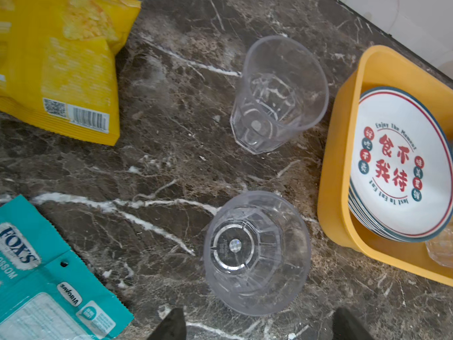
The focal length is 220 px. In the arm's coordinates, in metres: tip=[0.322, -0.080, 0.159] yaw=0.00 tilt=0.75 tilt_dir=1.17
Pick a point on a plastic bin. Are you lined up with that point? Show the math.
Plastic bin: at (336, 174)
Going straight down, the gripper lands at: (206, 278)
Offset right in the image ≈ 0.123 m
Offset up in the image ≈ 0.101 m
Image right, in the arm's axes = (cos(yaw), sin(yaw)) = (cos(0.00), sin(0.00)) = (1.000, 0.000)
Image up, in the arm's axes = (-sin(yaw), cos(yaw)) = (0.000, 1.000)
Move = offset right · image right + offset up · image up = 0.123 · (1.000, 0.000) + 0.101 · (0.000, 1.000) = (0.123, 0.101) m
Goal = tip + move = (0.322, -0.080) + (0.123, 0.101) = (0.445, 0.021) m
Distance to move = √(0.123² + 0.101²) = 0.159 m
Lined up (within 0.02 m)? 0.159 ≥ 0.02, so no
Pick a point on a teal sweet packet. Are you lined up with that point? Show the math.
Teal sweet packet: at (12, 298)
Going straight down, the gripper lands at: (206, 278)
Offset right in the image ≈ -0.142 m
Offset up in the image ≈ -0.004 m
Image right, in the arm's axes = (cos(yaw), sin(yaw)) = (cos(0.00), sin(0.00)) = (1.000, 0.000)
Image up, in the arm's axes = (-sin(yaw), cos(yaw)) = (0.000, 1.000)
Move = offset right · image right + offset up · image up = -0.142 · (1.000, 0.000) + (-0.004) · (0.000, 1.000) = (-0.142, -0.004) m
Goal = tip + move = (0.322, -0.080) + (-0.142, -0.004) = (0.180, -0.084) m
Distance to move = √((-0.142)² + (-0.004)²) = 0.142 m
Lined up (within 0.02 m)? 0.142 ≥ 0.02, so no
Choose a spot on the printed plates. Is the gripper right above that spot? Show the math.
Printed plates: at (402, 163)
Going straight down, the gripper lands at: (206, 278)
Offset right in the image ≈ 0.263 m
Offset up in the image ≈ 0.138 m
Image right, in the arm's axes = (cos(yaw), sin(yaw)) = (cos(0.00), sin(0.00)) = (1.000, 0.000)
Image up, in the arm's axes = (-sin(yaw), cos(yaw)) = (0.000, 1.000)
Move = offset right · image right + offset up · image up = 0.263 · (1.000, 0.000) + 0.138 · (0.000, 1.000) = (0.263, 0.138) m
Goal = tip + move = (0.322, -0.080) + (0.263, 0.138) = (0.585, 0.058) m
Distance to move = √(0.263² + 0.138²) = 0.297 m
Lined up (within 0.02 m)? 0.297 ≥ 0.02, so no
